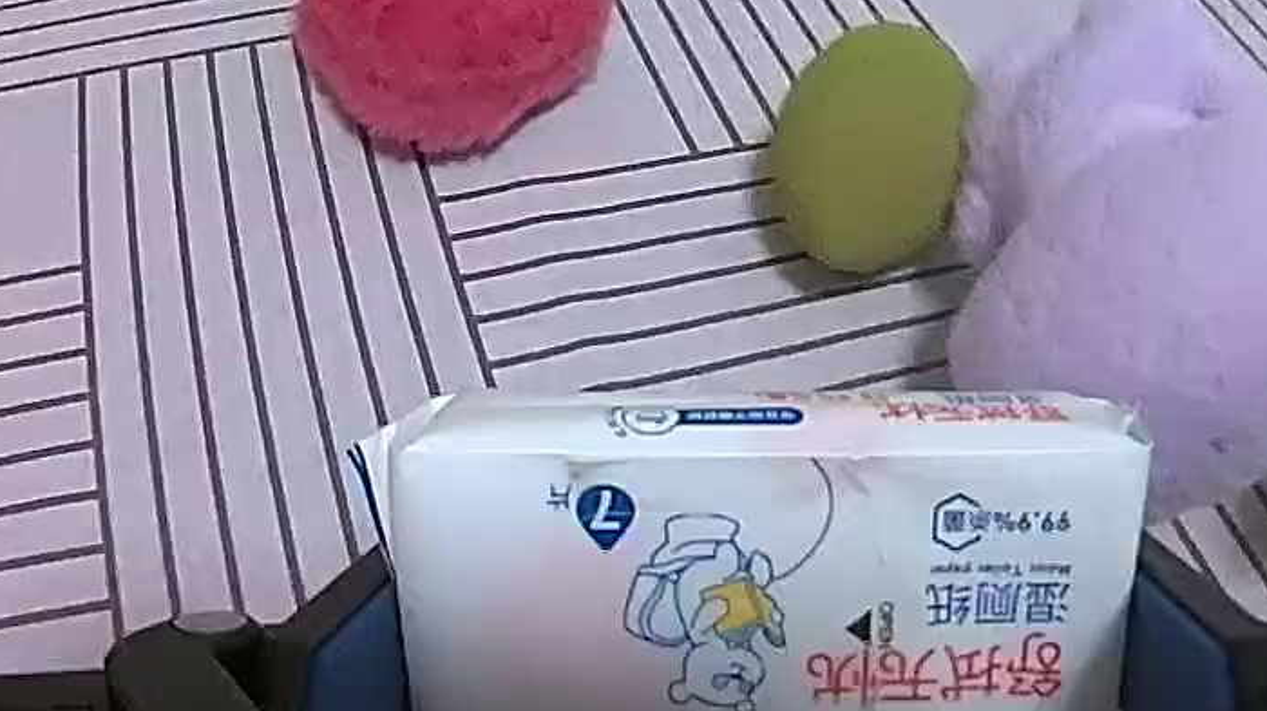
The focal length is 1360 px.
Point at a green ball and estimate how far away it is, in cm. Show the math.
Pixel: (871, 147)
Opposite edges: (842, 274), (895, 22)
Apparent span = sqrt((895 - 842)^2 + (274 - 22)^2) = 258 px
Physical span: about 4.8 cm
Depth = focal length * physical span / apparent span = 1360 * 4.8 / 258 = 25.3 cm
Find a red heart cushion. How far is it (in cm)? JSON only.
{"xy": [455, 29], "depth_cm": 25.6}
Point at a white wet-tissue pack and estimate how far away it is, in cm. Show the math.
Pixel: (771, 572)
Opposite edges: (401, 605), (1127, 602)
Apparent span = sqrt((1127 - 401)^2 + (605 - 602)^2) = 726 px
Physical span: about 7.3 cm
Depth = focal length * physical span / apparent span = 1360 * 7.3 / 726 = 13.7 cm
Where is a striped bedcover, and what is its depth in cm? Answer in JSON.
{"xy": [111, 246], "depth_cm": 24.3}
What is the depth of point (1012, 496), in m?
0.130
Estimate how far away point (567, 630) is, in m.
0.129
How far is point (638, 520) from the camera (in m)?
0.128
